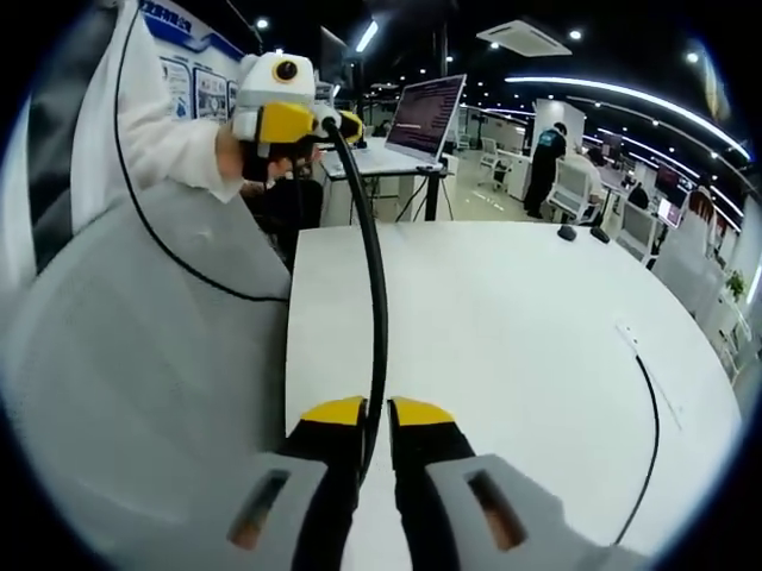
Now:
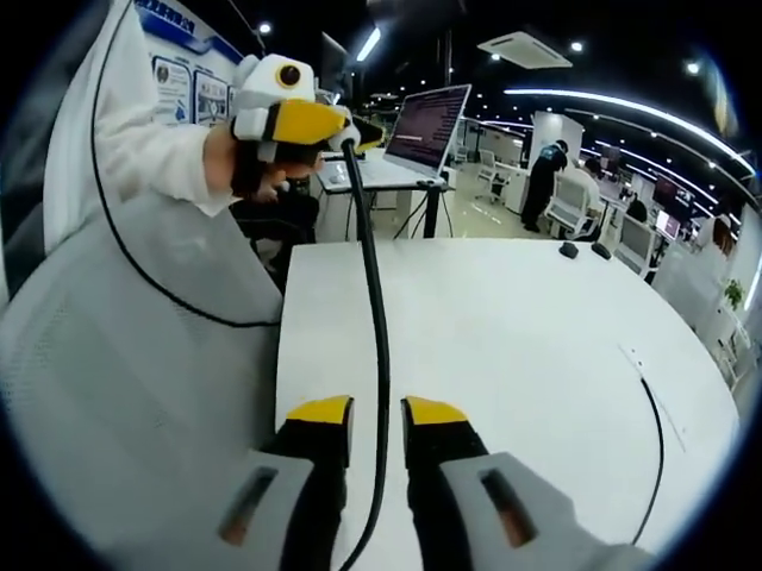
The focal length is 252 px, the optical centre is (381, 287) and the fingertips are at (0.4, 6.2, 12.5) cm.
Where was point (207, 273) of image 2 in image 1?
[222, 252]
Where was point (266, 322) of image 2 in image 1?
[276, 298]
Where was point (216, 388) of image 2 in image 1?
[230, 356]
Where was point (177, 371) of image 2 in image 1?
[196, 339]
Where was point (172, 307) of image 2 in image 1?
[191, 282]
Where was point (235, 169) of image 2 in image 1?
[243, 160]
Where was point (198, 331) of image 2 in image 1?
[214, 304]
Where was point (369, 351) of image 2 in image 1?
[371, 326]
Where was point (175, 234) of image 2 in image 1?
[193, 218]
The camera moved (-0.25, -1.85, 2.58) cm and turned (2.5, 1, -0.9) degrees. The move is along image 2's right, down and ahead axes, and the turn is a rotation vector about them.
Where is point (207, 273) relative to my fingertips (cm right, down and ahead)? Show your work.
Same point in image 1: (222, 252)
Lens distortion: too large to triangulate
Estimated depth ≈ 24.3 cm
Right of the camera ≈ -20.3 cm
Down from the camera ≈ -1.7 cm
From the fingertips = (right, down, depth) - fingertips = (-20.3, -1.7, 24.3) - (0.4, 6.2, 12.5) = (-20.7, -7.9, 11.8) cm
If I closed now, would that point be between the fingertips? no
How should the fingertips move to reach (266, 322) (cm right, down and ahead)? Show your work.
Same point in image 1: (276, 298)
Lens distortion: too large to triangulate
Estimated depth ≈ 33.1 cm
Right of the camera ≈ -16.5 cm
Down from the camera ≈ 5.1 cm
From the fingertips = (right, down, depth) - fingertips = (-16.5, 5.1, 33.1) - (0.4, 6.2, 12.5) = (-16.9, -1.1, 20.6) cm
If I closed now, would that point be between the fingertips? no
